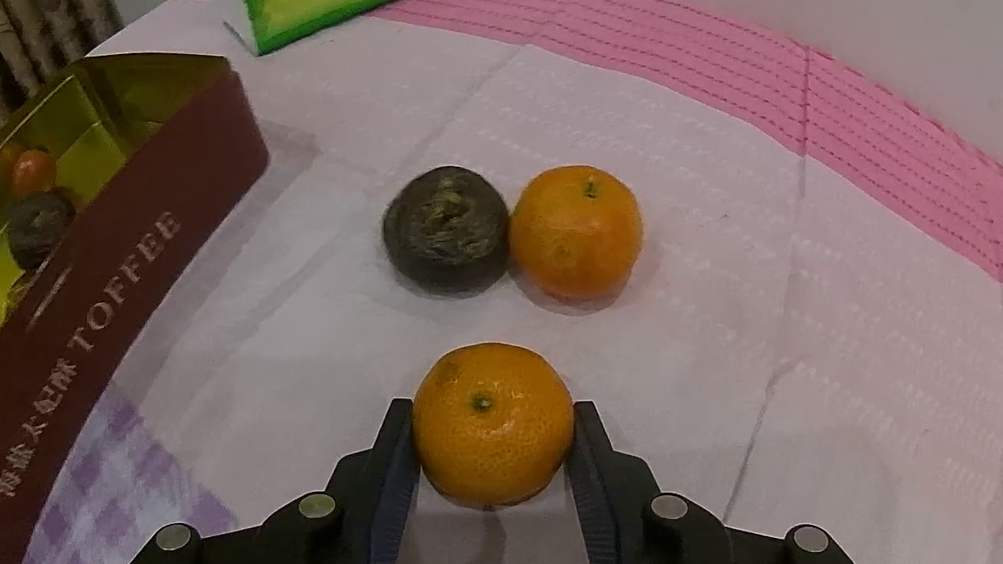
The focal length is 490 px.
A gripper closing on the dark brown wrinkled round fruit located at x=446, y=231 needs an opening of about 38 mm.
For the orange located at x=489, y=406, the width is 35 mm.
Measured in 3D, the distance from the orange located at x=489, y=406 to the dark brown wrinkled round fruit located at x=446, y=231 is 59 mm.
